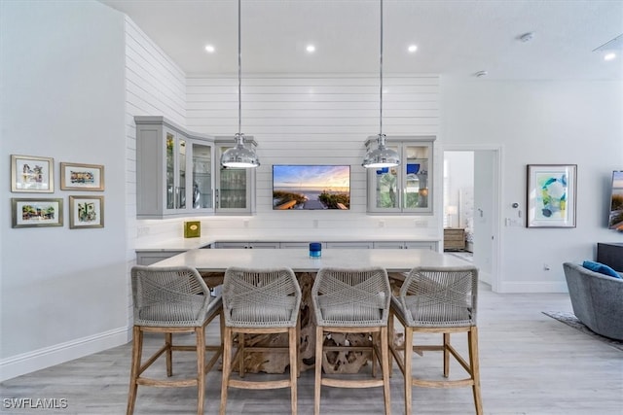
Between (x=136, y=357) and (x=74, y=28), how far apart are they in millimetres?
3120

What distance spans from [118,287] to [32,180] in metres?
1.28

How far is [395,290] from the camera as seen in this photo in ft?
8.38

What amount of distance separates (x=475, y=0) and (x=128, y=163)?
157 inches

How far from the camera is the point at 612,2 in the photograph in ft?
9.62

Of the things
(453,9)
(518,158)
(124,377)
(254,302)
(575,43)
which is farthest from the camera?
(518,158)

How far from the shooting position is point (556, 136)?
189 inches

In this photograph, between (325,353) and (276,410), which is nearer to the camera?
(276,410)

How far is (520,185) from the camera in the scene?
190 inches

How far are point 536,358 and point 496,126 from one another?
3.52 m

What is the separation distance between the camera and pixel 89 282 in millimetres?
2949

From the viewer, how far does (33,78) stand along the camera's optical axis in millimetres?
2635

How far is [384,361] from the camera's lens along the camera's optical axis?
1.95m

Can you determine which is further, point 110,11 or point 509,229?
point 509,229

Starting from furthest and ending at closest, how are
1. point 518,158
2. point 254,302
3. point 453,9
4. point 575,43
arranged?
point 518,158 > point 575,43 > point 453,9 > point 254,302

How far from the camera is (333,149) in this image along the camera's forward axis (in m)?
4.58

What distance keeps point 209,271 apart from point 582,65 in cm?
577

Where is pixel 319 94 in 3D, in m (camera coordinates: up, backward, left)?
(1.76, -4.57, -0.13)

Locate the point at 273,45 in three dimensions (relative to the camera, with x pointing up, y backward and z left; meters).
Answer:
(2.07, -3.75, 0.49)

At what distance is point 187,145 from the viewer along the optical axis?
155 inches

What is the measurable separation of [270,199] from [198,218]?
3.90 ft

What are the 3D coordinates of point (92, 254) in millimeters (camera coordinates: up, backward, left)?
(-473, -2971, 2211)

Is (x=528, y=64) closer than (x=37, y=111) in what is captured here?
No
